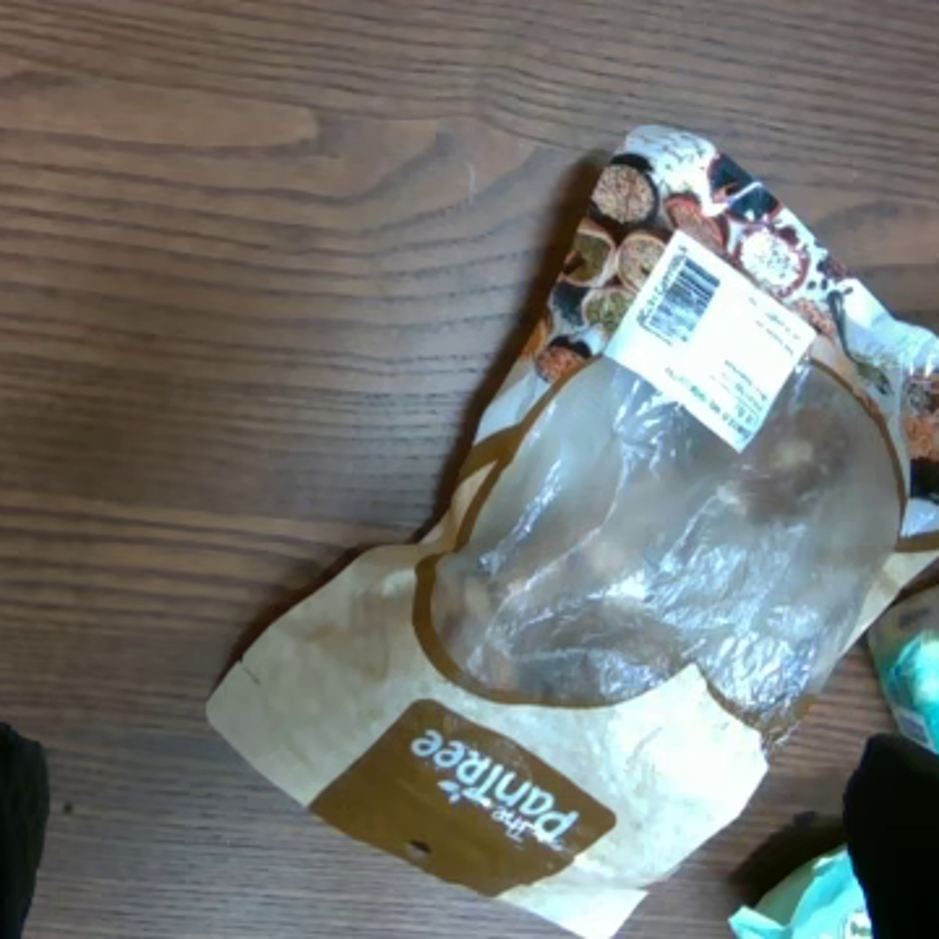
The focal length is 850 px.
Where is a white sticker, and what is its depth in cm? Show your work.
Position in the image: (710, 340)
Endpoints: (643, 290), (779, 391)
Apparent size = sqrt((779 - 643)**2 + (391 - 290)**2) = 169 px
Actual size ~ 4.4 cm
Distance from the camera = focal length * actual size / apparent size = 850 * 4.4 / 169 = 22.1 cm
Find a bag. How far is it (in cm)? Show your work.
Position in the image: (520, 700)
Endpoints: (368, 844), (855, 283)
Apparent size = sqrt((855 - 368)**2 + (844 - 283)**2) = 743 px
Actual size ~ 21.2 cm
Distance from the camera = focal length * actual size / apparent size = 850 * 21.2 / 743 = 24.3 cm
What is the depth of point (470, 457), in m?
0.239
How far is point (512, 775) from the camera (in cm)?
22.7
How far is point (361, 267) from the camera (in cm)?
25.7
